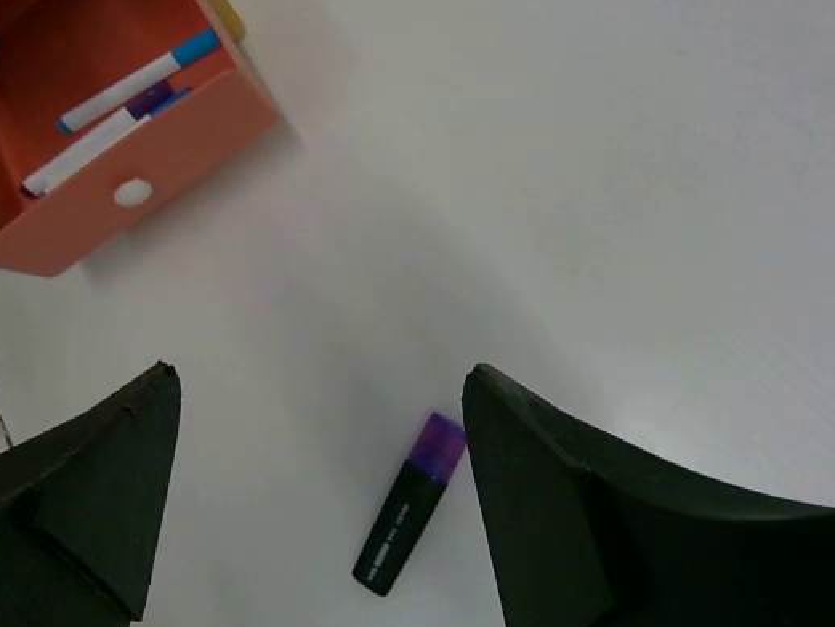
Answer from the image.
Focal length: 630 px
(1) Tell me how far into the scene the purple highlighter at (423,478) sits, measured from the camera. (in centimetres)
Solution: It's roughly 34.9cm from the lens.
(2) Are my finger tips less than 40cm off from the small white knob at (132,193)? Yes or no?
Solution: yes
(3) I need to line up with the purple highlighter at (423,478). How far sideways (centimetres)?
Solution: Just about 5.3cm to the right.
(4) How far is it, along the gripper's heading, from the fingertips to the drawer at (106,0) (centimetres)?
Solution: About 34.6cm.
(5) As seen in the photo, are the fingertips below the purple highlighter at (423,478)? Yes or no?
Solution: No.
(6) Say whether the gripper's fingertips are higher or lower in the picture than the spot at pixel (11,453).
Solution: The gripper's fingertips are higher in the picture.
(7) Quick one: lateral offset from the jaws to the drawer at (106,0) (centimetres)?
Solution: Close to 14.9cm to the left.
